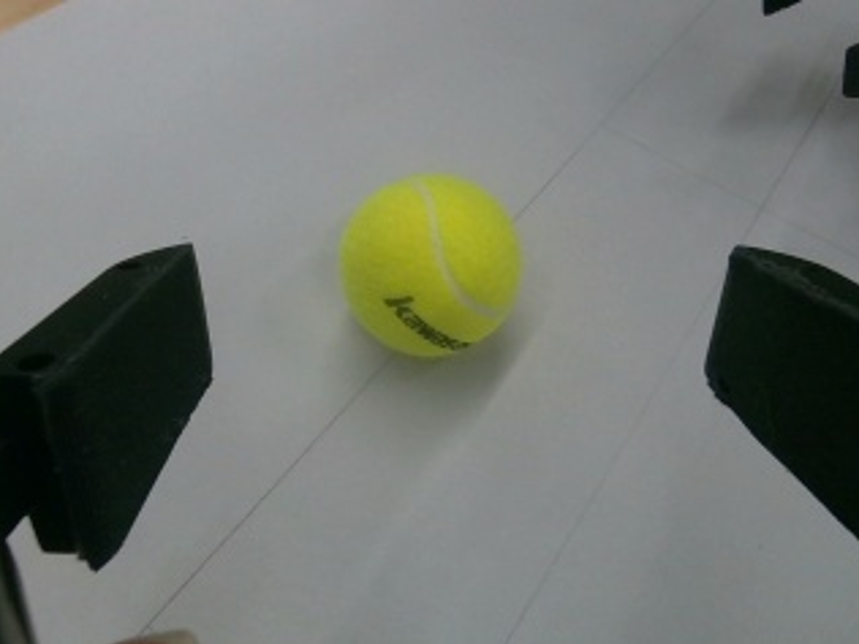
Input: How wide is the tennis ball, for grasping purposes?
Output: roughly 63 millimeters
Input: From the camera, how far is the tennis ball?
Output: Around 191 millimeters.
